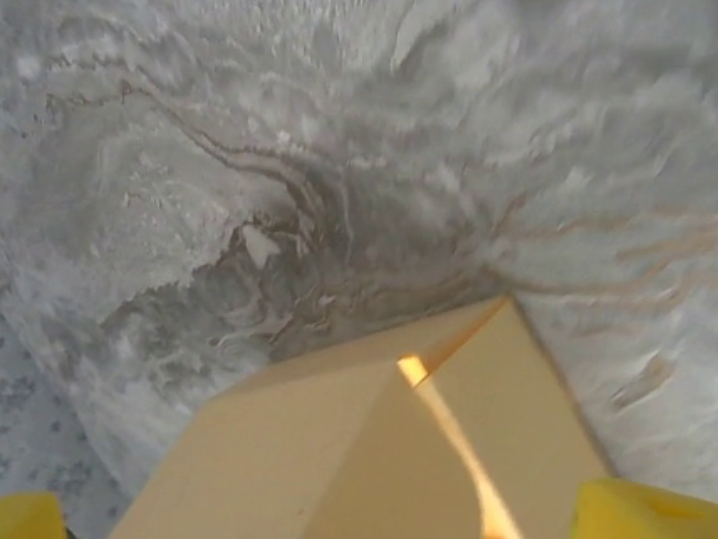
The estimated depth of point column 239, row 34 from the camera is 21 cm.
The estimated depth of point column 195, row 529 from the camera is 18 cm.
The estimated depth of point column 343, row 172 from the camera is 21 cm.
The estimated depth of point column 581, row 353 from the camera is 18 cm.
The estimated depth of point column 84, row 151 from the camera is 33 cm.
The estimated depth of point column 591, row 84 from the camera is 14 cm.
